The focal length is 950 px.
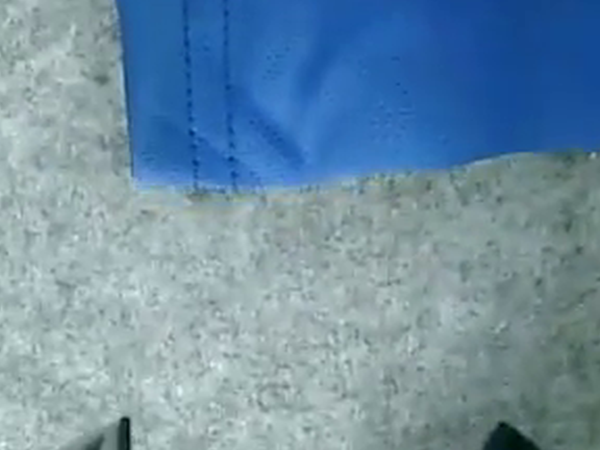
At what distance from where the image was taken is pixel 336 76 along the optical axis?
169 millimetres

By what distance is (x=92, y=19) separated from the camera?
0.534 ft

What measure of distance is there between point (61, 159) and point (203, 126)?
0.087 ft

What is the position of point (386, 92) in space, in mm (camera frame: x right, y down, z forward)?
(15, -23, 173)

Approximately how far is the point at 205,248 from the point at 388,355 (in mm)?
45

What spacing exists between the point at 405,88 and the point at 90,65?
56mm

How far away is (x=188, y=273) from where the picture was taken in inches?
7.22

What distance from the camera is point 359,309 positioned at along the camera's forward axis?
193mm

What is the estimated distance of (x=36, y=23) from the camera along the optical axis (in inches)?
6.21

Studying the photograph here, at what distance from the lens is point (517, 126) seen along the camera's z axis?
0.600 feet

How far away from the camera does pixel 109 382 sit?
190 mm

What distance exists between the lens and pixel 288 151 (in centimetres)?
17.5

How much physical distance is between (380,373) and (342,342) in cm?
1.1

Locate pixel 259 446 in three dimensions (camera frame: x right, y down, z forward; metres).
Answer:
(-0.009, 0.048, 0.202)

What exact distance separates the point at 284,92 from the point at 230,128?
0.45 inches

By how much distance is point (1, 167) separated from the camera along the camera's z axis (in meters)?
0.168

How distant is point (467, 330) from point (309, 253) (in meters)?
0.038

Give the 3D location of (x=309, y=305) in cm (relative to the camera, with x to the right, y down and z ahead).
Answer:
(0.2, 1.6, 19.1)
